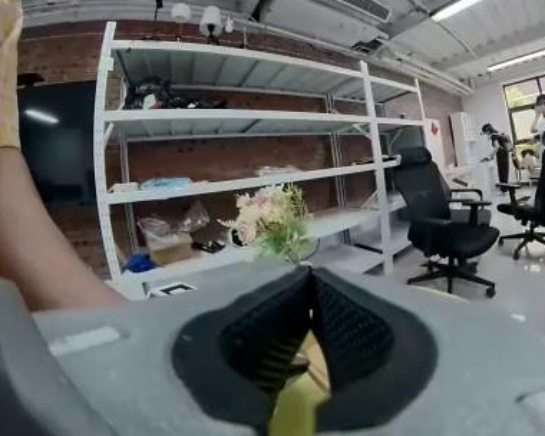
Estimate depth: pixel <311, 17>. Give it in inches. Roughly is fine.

I'd say 65 inches.

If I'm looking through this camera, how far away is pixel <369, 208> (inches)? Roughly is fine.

Roughly 81 inches from the viewpoint.

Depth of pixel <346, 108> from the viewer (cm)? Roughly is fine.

About 242 centimetres from the camera.

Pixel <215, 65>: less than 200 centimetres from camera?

yes

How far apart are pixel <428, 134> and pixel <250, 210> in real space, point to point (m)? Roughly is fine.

Roughly 2.92 metres in a straight line.

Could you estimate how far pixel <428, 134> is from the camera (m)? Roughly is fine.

About 2.23 metres from the camera.

